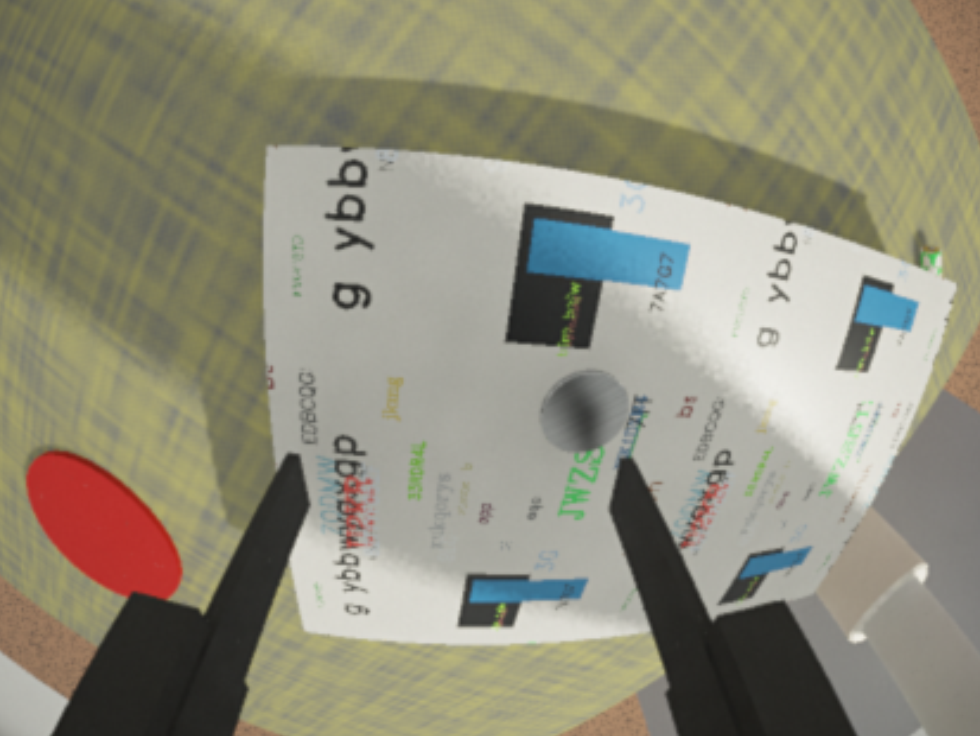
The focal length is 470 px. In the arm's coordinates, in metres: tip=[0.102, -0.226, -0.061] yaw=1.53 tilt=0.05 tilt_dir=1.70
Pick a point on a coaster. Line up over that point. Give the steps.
Coaster: pixel (103, 525)
Where the gripper would land: (457, 460)
Offset right in the image: about -0.162 m
Offset up in the image: about -0.072 m
Image right, in the arm's axes = (cos(yaw), sin(yaw)) = (cos(1.53), sin(1.53)) = (0.041, 0.999)
Image up, in the arm's axes = (-sin(yaw), cos(yaw)) = (-0.999, 0.041)
Move = offset right * image right + offset up * image up = -0.162 * (0.041, 0.999) + (-0.072) * (-0.999, 0.041) = (0.065, -0.165) m
Target = tip + move = (0.102, -0.226) + (0.065, -0.165) = (0.167, -0.391) m
Length of the move = sqrt(0.065^2 + (-0.165)^2) = 0.177 m
Lined up before moving (within 0.02 m)? 0.177 >= 0.02, so no
